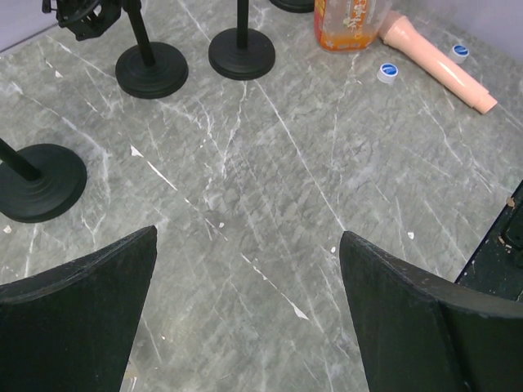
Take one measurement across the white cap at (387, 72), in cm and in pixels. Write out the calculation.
True span ~ 3.4 cm
Edge pixels: (383, 82), (392, 63)
Apparent span = sqrt((392 - 383)**2 + (82 - 63)**2) = 21 px
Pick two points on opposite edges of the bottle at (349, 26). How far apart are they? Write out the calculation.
True span ~ 10.4 cm
Edge pixels: (315, 26), (380, 26)
Apparent span = 380 - 315 = 65 px
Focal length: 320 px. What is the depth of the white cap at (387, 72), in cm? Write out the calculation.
Depth = focal length * true span / apparent span = 320 * 3.4 / 21 = 51.8 cm
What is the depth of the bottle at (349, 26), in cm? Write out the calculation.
Depth = focal length * true span / apparent span = 320 * 10.4 / 65 = 51.2 cm
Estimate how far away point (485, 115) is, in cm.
50.8
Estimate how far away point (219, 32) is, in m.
0.552
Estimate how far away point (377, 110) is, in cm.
49.7
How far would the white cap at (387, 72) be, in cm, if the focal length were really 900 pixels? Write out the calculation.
Depth = focal length * true span / apparent span = 900 * 3.4 / 21 = 145.7 cm
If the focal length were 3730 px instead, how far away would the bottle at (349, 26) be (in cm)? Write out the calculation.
Depth = focal length * true span / apparent span = 3730 * 10.4 / 65 = 596.8 cm
